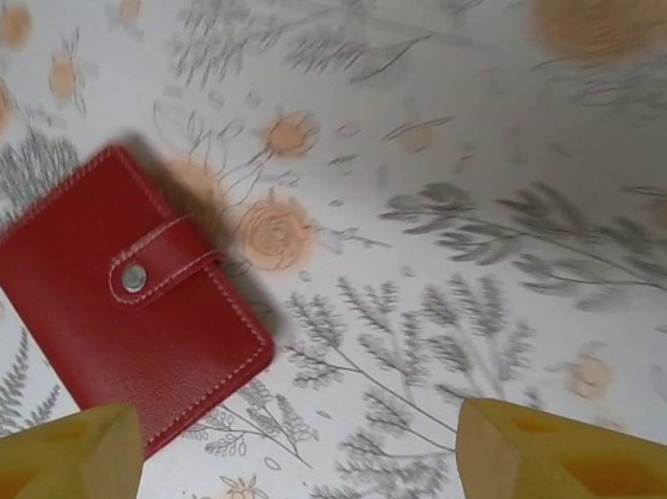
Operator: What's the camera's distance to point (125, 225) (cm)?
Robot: about 19.9 cm
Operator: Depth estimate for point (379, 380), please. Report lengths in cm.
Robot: about 20.2 cm
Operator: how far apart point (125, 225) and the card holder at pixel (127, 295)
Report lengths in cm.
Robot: about 2.6 cm
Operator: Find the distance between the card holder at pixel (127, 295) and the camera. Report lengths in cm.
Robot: about 19.5 cm
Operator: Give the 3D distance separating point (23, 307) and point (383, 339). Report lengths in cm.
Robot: about 13.9 cm
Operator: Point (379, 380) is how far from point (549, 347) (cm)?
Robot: about 5.9 cm
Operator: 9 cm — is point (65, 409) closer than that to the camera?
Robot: no
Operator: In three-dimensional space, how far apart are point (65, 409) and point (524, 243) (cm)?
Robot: about 18.9 cm
